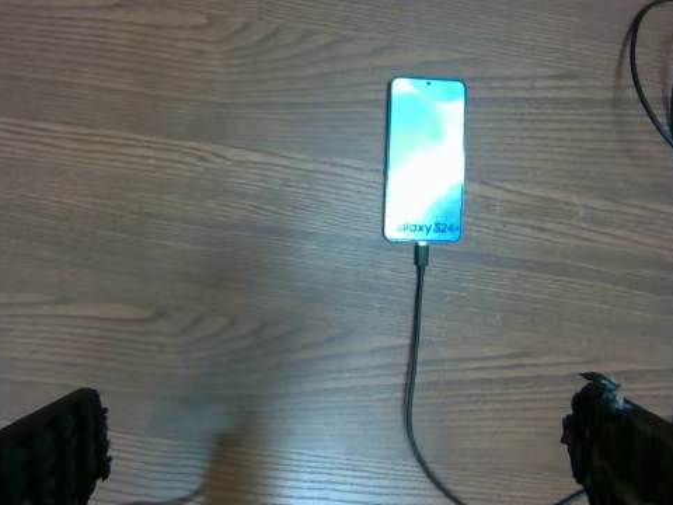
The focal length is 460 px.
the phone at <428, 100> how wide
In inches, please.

Looks like 3.0 in.

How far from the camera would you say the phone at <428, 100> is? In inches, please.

That's 17.2 in.

